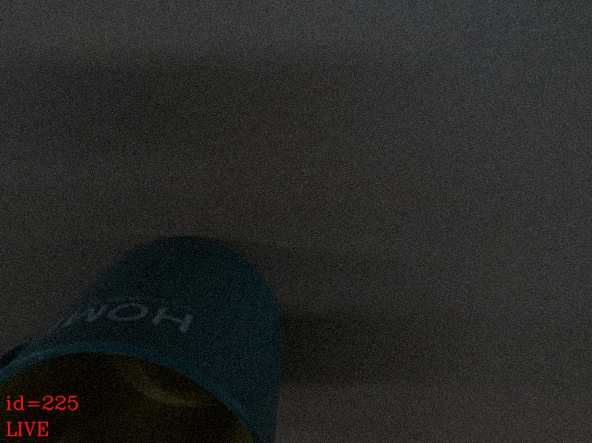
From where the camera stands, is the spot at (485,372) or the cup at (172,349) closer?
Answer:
cup at (172,349)
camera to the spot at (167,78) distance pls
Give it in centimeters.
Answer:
22.4
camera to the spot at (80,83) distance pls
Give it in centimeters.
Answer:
22.6
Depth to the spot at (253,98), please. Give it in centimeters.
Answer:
22.5
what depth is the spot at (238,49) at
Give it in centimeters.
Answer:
22.0
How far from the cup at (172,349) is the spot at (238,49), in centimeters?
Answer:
11.0
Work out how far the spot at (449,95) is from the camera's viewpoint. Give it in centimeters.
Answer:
22.1
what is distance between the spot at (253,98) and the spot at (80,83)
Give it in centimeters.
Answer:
6.1
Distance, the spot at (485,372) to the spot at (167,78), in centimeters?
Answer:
16.6
